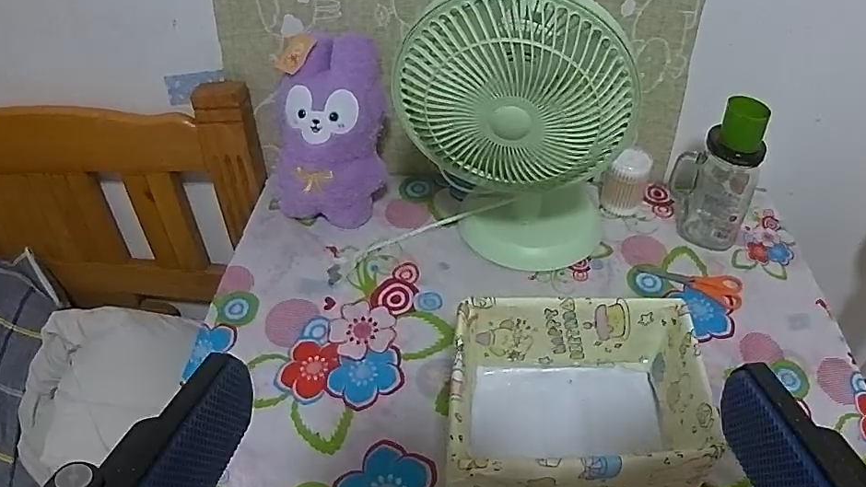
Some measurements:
With x increasing to the right across the image, is the x-coordinate of the green desk fan greater than that of the purple plush?
yes
If the purple plush is going to bump into the green desk fan by moving sideways, it has to move which way in the picture, left or right?
right
Counting pixel columns from the left edge, does the box at pixel 580,406 come after the middle column?
yes
